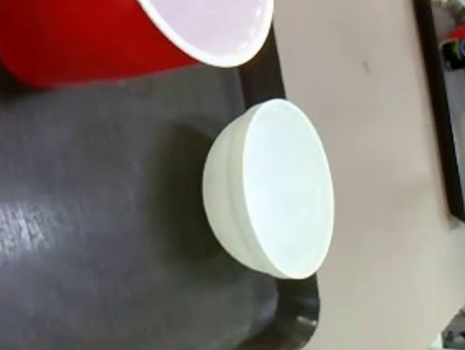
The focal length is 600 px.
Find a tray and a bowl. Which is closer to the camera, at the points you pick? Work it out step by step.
Tray: pixel (94, 296), depth ≈ 29.1 cm
Bowl: pixel (266, 179), depth ≈ 34.6 cm
Compare the depths: 29.1 < 34.6
Closer: tray
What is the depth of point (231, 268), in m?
0.398
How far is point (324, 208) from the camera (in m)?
0.411
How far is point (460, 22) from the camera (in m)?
1.073
